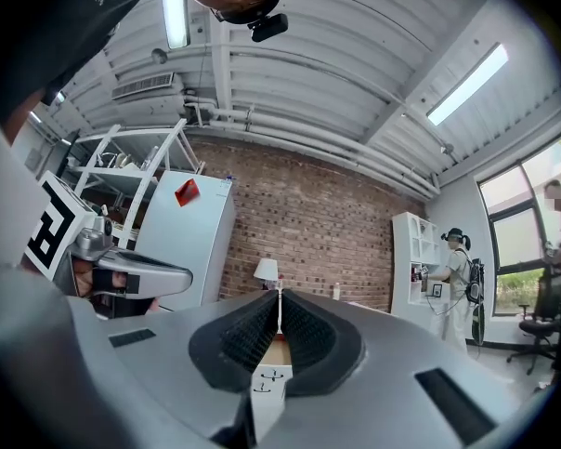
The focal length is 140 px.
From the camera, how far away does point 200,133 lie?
1.58 meters

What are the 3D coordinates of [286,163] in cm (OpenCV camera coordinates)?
(7.8, -78.2, 169.2)

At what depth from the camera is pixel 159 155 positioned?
0.73 metres

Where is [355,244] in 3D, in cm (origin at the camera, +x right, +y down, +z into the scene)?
(90.8, 25.2, 158.0)

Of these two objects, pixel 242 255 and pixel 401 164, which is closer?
pixel 242 255

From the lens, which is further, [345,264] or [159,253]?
[345,264]

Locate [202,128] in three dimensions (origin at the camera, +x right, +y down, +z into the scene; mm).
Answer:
(-1082, -1314, 1547)

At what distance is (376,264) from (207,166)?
7.960 feet

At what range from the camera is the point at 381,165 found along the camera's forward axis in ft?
5.40

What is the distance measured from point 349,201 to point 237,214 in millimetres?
1412

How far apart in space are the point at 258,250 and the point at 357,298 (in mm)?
1269

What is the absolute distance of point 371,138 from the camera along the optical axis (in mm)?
1454

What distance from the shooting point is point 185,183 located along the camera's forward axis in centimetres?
75.2

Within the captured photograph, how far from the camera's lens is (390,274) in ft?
5.16

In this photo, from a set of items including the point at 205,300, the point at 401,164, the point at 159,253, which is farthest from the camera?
the point at 401,164

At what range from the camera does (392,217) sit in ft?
5.96

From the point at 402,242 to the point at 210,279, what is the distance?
2.16m

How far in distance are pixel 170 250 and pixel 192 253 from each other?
141 mm

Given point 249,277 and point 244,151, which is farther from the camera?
point 244,151

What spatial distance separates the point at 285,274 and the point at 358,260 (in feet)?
3.00

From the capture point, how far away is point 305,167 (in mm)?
1728

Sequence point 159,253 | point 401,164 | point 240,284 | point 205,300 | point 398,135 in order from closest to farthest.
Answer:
point 159,253 < point 205,300 < point 240,284 < point 398,135 < point 401,164

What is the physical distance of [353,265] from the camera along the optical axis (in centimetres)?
151.0
